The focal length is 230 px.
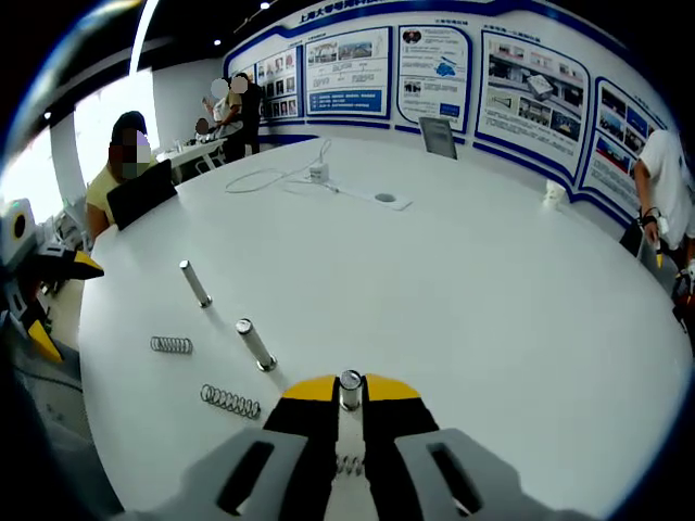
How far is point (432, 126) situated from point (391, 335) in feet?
4.12

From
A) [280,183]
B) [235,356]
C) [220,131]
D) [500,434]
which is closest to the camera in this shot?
[500,434]

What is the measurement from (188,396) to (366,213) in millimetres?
356

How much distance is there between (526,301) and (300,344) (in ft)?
0.88

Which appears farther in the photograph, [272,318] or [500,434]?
[272,318]

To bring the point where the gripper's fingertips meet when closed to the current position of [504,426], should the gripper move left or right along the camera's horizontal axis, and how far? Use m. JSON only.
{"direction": "right", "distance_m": 0.120}

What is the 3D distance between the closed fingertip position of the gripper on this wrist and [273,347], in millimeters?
95

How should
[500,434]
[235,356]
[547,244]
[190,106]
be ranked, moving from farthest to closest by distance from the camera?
[190,106], [547,244], [235,356], [500,434]

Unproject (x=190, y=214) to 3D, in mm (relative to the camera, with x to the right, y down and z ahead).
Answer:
(-355, -120, 403)

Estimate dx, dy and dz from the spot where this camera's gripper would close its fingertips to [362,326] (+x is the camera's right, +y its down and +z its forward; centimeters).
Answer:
(0.6, -0.9, 8.0)

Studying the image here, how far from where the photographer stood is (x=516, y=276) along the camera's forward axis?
0.26 m

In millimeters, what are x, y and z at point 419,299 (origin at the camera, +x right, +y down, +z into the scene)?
(72, 32, 231)

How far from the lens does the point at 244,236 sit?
0.32 m

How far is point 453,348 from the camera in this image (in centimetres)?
18.4

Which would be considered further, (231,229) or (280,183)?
(280,183)

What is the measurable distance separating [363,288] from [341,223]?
0.14 m

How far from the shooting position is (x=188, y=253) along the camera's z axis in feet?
0.96

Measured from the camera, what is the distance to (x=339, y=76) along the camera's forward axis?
6.014 feet

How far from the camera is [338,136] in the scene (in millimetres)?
2357

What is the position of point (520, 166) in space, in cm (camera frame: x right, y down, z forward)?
(139.8, -84.5, 136.2)

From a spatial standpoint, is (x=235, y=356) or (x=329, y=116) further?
(x=329, y=116)

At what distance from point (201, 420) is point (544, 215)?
769 mm

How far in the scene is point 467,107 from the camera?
1.37m

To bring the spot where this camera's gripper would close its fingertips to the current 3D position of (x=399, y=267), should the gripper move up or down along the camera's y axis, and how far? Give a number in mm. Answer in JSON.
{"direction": "up", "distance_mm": 63}

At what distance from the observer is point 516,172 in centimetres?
141.6

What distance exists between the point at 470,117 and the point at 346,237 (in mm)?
1916

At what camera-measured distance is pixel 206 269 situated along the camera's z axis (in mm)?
263
